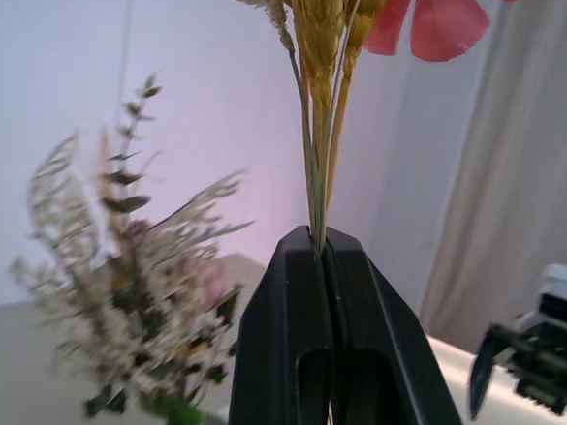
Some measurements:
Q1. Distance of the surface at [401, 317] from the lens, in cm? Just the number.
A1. 6.7

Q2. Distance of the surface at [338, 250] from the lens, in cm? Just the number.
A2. 7.8

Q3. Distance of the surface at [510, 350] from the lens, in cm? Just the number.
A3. 31.6

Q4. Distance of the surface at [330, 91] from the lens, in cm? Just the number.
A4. 8.5

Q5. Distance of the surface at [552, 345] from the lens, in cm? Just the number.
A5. 30.1

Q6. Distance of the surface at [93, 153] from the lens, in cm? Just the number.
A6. 61.4

